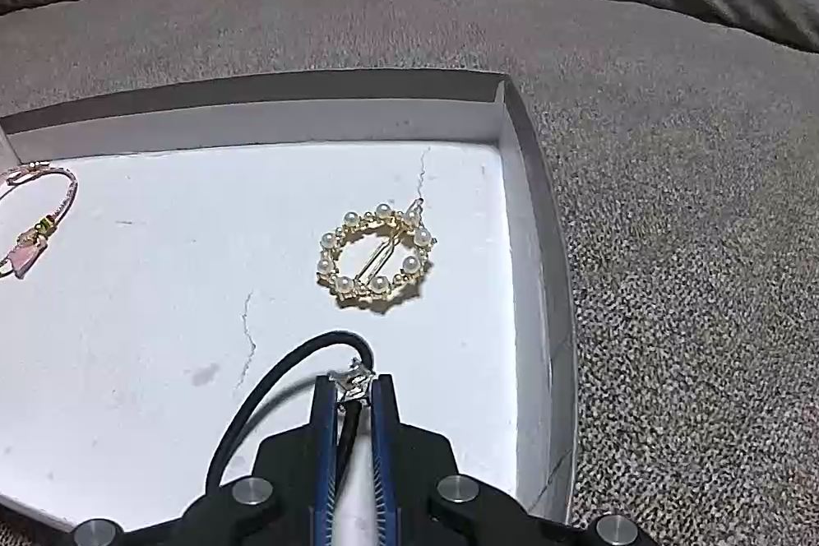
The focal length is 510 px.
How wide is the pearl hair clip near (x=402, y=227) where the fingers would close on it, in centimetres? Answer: 4.5 centimetres
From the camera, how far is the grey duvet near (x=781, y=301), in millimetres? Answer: 149 millimetres
